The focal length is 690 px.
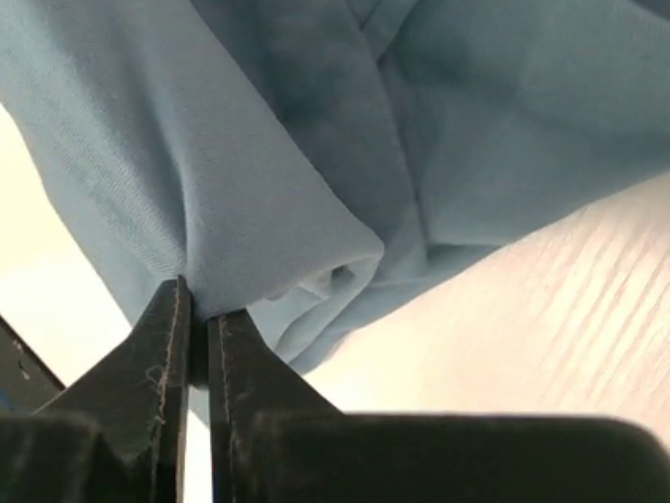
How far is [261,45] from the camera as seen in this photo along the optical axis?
238mm

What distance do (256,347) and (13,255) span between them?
0.364 m

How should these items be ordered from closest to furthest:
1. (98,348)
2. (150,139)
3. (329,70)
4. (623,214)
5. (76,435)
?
(76,435) < (150,139) < (623,214) < (329,70) < (98,348)

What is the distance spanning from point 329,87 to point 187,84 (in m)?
0.088

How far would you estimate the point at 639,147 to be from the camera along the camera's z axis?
19.2cm

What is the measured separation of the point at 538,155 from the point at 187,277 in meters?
0.117

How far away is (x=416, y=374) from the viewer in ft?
0.845

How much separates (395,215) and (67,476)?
195 mm

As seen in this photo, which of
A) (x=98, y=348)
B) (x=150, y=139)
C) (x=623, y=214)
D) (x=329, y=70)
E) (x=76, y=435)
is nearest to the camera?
(x=76, y=435)

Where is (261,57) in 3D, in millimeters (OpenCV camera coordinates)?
(-26, -68, 238)

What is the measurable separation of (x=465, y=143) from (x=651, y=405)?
91 mm

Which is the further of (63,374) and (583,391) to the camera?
(63,374)

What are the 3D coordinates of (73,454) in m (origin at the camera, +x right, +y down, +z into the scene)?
(-0.013, 0.010, 0.033)

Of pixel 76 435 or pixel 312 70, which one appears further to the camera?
pixel 312 70

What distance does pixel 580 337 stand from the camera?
22.1 centimetres

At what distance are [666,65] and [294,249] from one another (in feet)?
0.353

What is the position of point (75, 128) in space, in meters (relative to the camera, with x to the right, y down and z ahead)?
(-0.057, -0.027, 0.143)

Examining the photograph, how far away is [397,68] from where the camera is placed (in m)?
0.223

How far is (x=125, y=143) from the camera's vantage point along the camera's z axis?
137 mm

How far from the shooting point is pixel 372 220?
8.98 inches

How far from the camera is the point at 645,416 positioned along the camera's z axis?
8.52 inches

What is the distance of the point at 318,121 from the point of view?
0.232 meters

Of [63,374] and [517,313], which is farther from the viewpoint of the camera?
[63,374]
